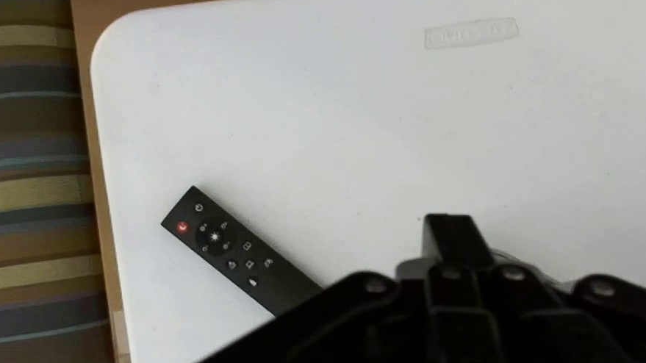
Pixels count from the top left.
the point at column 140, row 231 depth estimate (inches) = 16.7
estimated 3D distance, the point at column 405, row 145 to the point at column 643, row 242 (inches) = 8.4
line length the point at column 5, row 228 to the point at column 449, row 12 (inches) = 16.3
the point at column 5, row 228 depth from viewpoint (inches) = 18.8
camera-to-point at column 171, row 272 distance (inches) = 16.7
